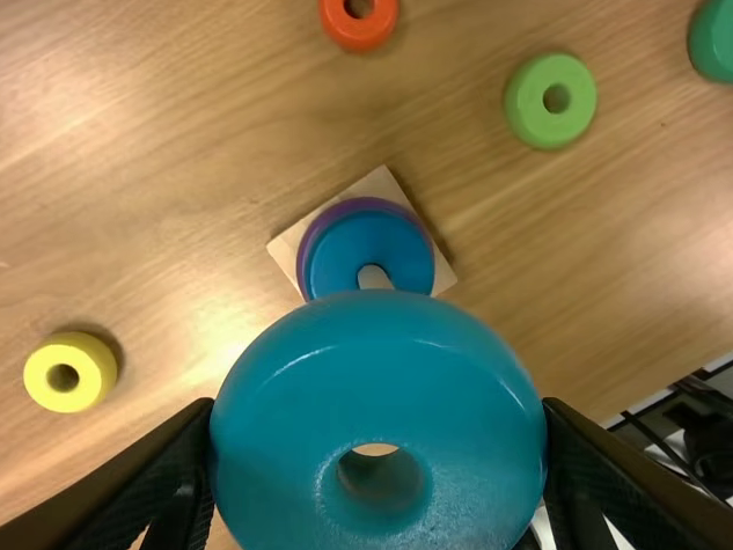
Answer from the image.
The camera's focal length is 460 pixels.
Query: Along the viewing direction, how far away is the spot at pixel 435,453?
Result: 7.3 cm
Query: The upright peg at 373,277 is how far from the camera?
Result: 22.4 cm
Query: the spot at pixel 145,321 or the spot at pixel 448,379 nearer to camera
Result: the spot at pixel 448,379
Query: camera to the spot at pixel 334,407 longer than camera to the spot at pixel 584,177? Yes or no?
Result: no
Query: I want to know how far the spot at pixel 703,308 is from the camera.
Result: 31.9 cm
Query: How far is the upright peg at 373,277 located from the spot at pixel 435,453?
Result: 15.3 cm
